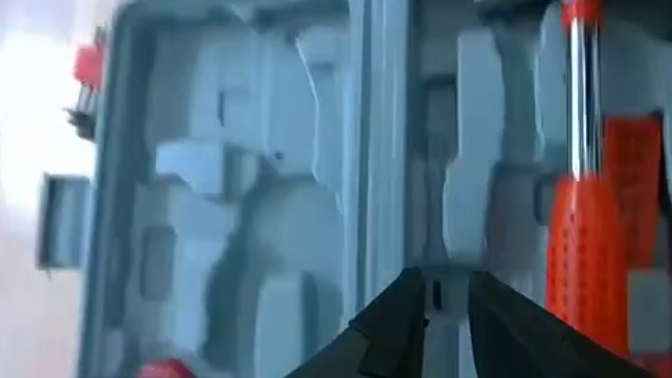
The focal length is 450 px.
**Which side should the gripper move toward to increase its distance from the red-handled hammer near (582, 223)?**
left

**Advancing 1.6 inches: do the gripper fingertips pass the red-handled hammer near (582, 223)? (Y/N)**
Y

